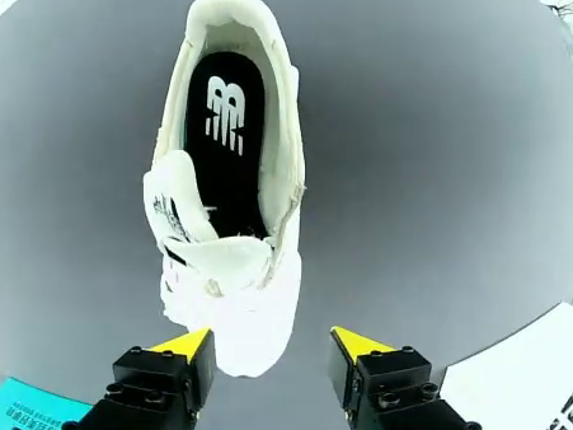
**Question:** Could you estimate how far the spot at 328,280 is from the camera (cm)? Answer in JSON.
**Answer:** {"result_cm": 25.0}

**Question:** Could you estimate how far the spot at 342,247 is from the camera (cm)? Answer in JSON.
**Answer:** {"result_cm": 24.7}

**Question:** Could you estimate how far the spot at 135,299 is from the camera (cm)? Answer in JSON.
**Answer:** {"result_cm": 23.6}

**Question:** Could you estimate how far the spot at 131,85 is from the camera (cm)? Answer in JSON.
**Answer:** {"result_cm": 20.7}

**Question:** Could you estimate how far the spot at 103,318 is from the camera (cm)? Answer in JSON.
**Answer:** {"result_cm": 23.5}

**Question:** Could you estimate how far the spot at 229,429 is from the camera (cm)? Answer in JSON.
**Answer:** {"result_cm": 27.2}

